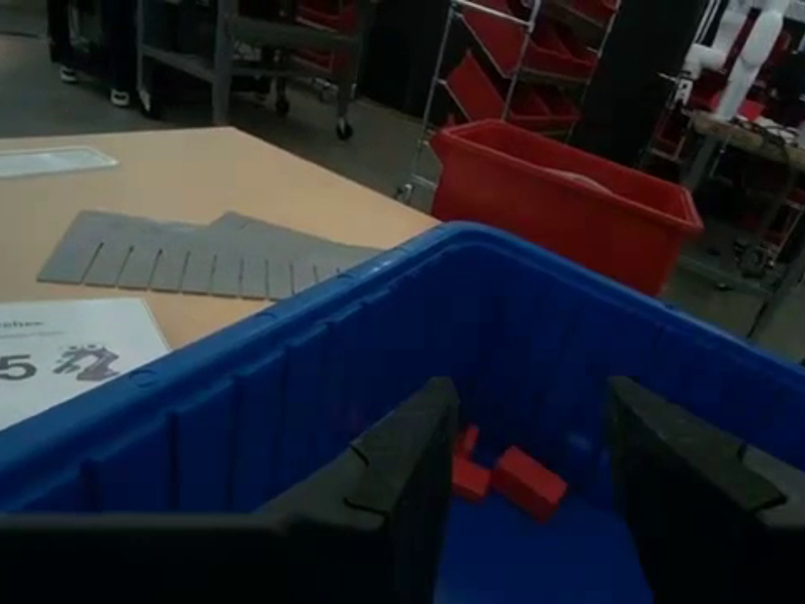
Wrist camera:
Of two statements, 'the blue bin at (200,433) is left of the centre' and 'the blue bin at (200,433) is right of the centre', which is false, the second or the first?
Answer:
the second
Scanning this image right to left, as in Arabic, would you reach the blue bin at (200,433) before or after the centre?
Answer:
after
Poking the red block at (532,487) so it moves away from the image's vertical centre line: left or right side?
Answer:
left
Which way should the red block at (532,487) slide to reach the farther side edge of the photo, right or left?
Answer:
left
